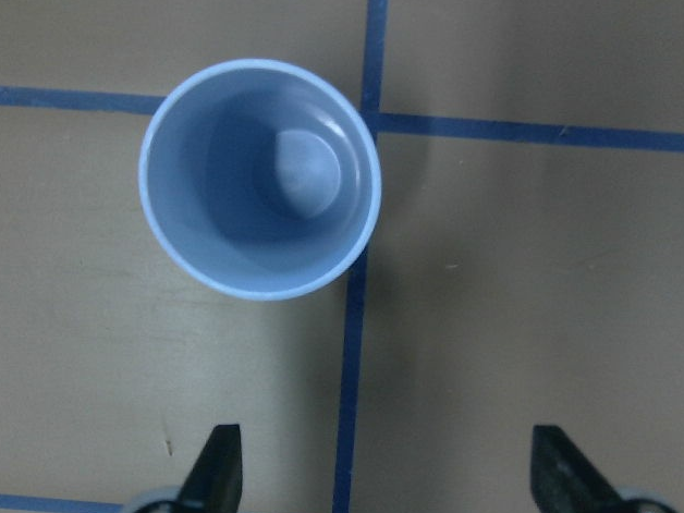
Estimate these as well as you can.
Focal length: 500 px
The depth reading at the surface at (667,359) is 28.0 centimetres.
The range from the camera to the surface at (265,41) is 25.4 centimetres.
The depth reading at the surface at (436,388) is 28.5 centimetres.
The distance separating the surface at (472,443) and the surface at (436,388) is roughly 4.0 centimetres.
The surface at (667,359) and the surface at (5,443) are 38.3 centimetres apart.
